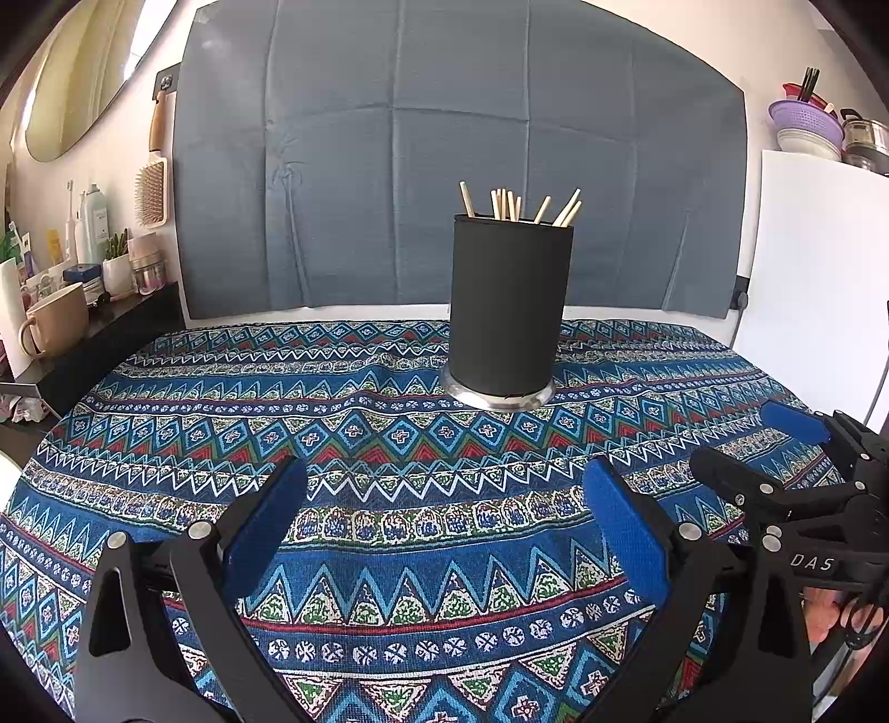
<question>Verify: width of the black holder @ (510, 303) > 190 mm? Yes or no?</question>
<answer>No.</answer>
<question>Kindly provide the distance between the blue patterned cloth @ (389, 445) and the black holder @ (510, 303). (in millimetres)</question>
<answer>147 mm.</answer>
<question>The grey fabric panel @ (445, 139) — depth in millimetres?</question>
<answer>426 mm.</answer>
